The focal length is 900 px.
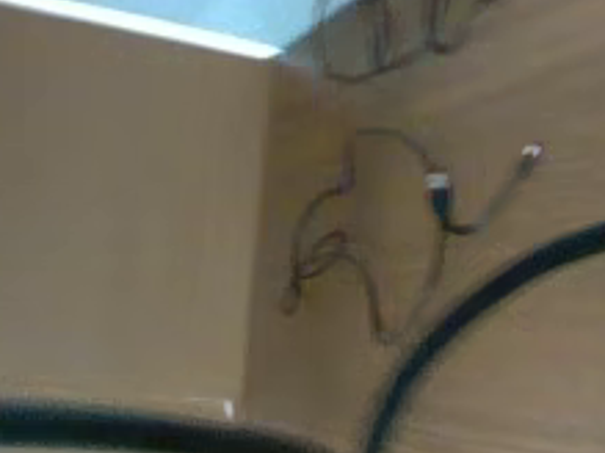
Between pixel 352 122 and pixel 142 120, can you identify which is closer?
pixel 352 122

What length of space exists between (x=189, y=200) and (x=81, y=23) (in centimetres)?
22.5

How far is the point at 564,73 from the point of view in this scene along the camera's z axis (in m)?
0.574

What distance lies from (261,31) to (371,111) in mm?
270

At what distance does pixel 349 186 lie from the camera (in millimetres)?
849

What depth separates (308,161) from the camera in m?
0.953

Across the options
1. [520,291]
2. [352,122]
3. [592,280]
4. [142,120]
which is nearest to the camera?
[592,280]

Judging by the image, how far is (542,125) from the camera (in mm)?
587

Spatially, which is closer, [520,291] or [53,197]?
[520,291]

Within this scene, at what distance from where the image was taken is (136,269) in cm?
101.2

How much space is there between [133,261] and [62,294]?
3.39 inches

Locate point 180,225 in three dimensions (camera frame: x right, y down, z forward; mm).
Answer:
(-137, 0, 1036)

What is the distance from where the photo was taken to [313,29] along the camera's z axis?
0.999 meters

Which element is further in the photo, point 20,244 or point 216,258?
point 216,258

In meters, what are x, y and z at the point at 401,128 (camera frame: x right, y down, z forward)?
(0.086, -0.082, 0.770)

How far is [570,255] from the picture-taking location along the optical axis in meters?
0.542

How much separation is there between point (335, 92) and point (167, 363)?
358 mm

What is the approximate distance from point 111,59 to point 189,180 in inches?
6.20

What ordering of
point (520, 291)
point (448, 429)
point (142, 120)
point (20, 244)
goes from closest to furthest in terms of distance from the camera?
point (520, 291) → point (448, 429) → point (20, 244) → point (142, 120)

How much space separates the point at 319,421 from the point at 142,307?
275mm

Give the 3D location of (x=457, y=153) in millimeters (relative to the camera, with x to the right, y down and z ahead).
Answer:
(118, -55, 682)

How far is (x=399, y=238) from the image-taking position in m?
0.747

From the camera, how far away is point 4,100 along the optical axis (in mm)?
979
